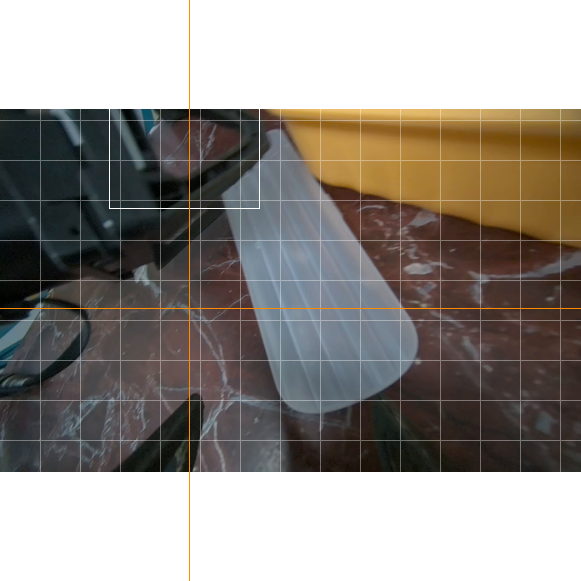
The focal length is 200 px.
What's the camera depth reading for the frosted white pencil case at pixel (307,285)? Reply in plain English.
That's 13.9 cm.
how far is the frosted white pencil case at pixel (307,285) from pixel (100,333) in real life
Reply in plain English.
approx 25.2 cm
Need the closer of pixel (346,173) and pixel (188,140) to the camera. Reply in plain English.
Pixel (346,173) is the nearer one.
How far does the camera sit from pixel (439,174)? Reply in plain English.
Estimated at 8.5 cm.
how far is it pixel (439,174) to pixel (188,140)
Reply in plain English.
Approximately 35.0 cm.
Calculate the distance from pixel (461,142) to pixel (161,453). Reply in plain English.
Around 13.7 cm.
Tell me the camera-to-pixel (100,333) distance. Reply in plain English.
It's 23.4 cm away.
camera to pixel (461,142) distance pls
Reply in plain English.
Approximately 6.8 cm.
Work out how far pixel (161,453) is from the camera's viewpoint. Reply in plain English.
6.6 cm, roughly.
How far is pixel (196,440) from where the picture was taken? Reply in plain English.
That's 8.9 cm.
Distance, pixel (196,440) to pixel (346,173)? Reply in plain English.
I'd say 15.2 cm.
